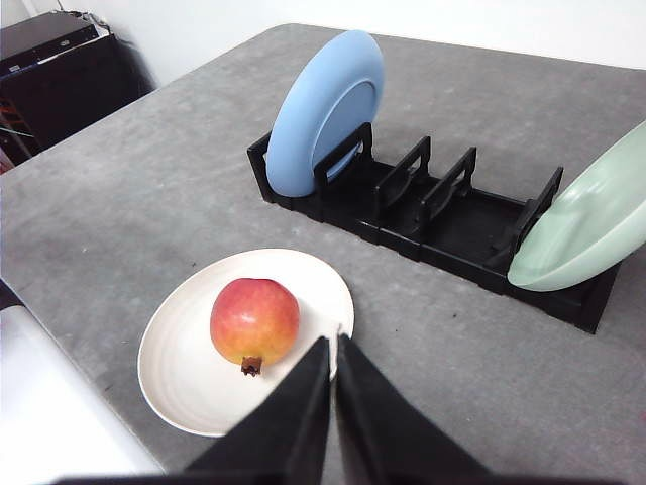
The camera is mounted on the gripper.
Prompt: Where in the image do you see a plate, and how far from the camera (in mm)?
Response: (x=177, y=349), 437 mm

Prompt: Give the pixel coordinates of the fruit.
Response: (x=254, y=319)

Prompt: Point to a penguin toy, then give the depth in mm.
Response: The camera can't see the penguin toy from here.

